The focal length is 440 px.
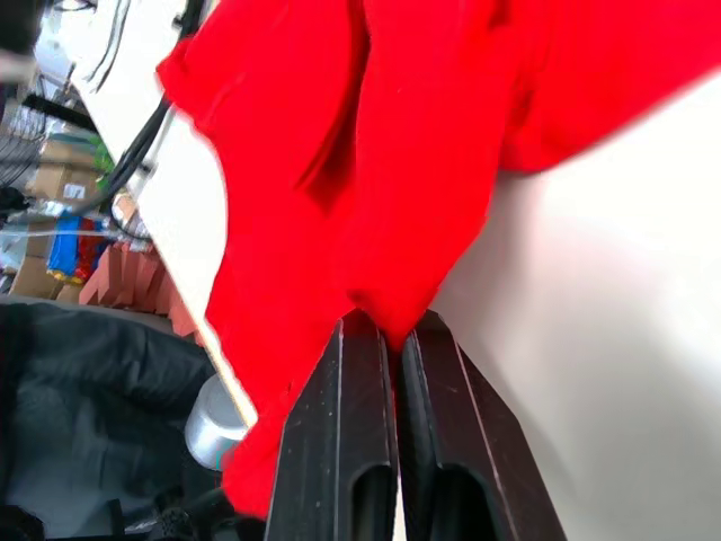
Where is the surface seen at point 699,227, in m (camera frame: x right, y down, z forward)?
(0.066, -0.008, 0.085)

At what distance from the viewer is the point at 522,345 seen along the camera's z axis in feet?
0.33

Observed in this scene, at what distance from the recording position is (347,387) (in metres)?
0.07

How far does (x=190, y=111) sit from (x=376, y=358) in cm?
18.7

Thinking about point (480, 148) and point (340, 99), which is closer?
point (480, 148)

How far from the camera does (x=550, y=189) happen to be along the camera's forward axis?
101 mm

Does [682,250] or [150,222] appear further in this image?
[150,222]

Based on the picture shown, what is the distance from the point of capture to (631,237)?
0.300 feet

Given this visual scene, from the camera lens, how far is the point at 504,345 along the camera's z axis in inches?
4.05

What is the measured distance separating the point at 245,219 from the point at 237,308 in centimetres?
3.5

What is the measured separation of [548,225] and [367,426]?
0.07 metres

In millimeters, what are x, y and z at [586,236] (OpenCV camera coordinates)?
(49, -7, 96)

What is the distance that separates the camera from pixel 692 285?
0.08m

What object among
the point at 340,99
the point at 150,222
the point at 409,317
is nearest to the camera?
the point at 409,317

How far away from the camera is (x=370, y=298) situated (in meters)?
0.08

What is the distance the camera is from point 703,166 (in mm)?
86

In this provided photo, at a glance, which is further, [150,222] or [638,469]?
[150,222]

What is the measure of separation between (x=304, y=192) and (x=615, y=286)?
93 millimetres

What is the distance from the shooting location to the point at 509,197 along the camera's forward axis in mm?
106

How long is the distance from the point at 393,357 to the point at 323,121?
0.09 metres

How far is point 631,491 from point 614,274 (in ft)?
0.14

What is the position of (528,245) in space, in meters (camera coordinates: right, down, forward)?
(0.039, -0.005, 0.103)

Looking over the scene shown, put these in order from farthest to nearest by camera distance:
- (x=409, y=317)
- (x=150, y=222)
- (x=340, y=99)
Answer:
(x=150, y=222) → (x=340, y=99) → (x=409, y=317)
